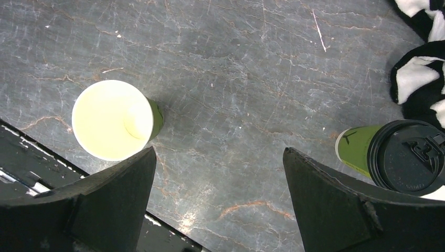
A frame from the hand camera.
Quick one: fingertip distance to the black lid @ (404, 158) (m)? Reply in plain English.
Distance from the fingertips to the black lid @ (404, 158): 0.224 metres.
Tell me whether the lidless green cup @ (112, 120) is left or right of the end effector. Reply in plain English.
In the photo, the lidless green cup @ (112, 120) is found to the left of the gripper.
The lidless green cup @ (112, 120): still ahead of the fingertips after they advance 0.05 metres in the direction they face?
yes
